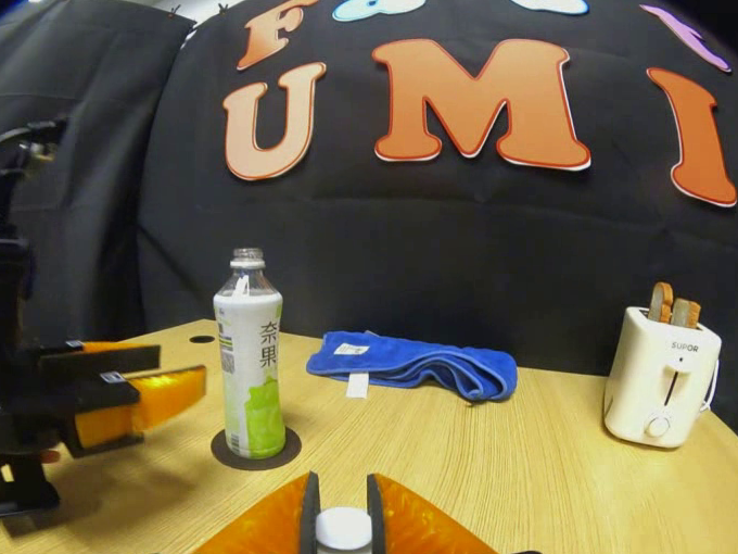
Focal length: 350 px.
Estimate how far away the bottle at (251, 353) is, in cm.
29.5
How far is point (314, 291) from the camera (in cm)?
64.9
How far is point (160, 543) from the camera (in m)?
0.174
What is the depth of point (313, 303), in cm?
65.8
